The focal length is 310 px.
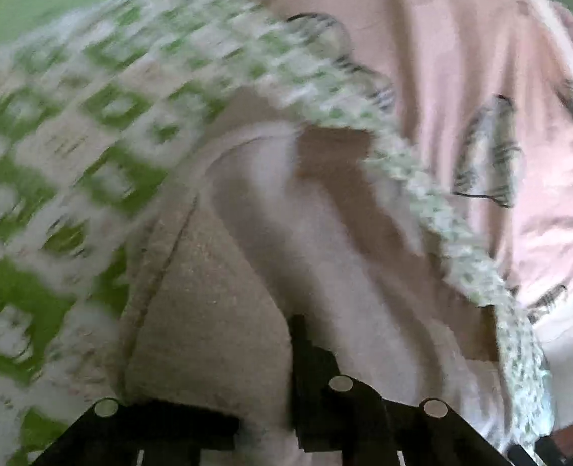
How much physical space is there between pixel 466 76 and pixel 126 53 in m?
0.441

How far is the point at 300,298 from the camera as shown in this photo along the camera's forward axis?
0.150 meters

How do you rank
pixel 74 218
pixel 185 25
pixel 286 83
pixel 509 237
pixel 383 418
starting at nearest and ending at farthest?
1. pixel 383 418
2. pixel 74 218
3. pixel 185 25
4. pixel 286 83
5. pixel 509 237

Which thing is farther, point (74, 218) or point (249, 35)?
point (249, 35)

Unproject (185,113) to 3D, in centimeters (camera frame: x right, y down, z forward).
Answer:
(-6.9, -8.4, 19.7)

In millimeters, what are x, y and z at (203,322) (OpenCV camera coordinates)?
(-24, 26, 85)

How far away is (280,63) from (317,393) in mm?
333

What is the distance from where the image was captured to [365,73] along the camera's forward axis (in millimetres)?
400

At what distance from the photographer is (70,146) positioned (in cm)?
13.1

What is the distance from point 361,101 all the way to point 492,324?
1.188 ft

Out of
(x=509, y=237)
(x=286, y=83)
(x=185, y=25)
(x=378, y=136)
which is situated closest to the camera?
(x=185, y=25)

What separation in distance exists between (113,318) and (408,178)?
40.6cm

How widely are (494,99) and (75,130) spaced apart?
0.530m

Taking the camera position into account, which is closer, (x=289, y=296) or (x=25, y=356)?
(x=25, y=356)

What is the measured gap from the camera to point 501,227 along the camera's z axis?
51.7 centimetres

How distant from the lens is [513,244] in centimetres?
53.7

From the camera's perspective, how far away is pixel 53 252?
0.343ft

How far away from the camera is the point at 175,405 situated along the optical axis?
6.9 centimetres

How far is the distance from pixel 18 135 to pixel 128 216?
7.9cm

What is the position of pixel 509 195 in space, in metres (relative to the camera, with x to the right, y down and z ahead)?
(0.413, -0.073, 0.463)

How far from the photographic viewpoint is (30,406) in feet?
0.227

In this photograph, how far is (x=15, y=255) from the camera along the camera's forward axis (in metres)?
0.091

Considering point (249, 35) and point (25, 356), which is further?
point (249, 35)
